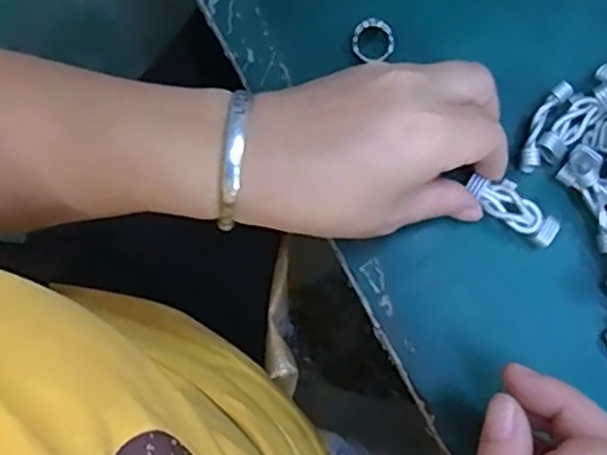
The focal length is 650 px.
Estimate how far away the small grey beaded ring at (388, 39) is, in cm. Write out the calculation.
Edges: (372, 17), (372, 63)
True size ≈ 2.2 cm
Size in the image = 63 - 17 = 46 px
Depth = focal length × true size / size in the image = 650 × 2.2 / 46 = 31.1 cm
